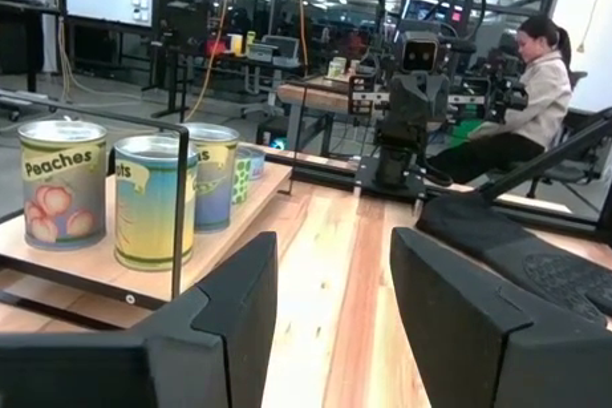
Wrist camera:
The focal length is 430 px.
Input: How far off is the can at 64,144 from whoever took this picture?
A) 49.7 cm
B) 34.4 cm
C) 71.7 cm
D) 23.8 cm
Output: B
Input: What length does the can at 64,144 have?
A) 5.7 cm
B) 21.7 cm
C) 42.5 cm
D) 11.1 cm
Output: D
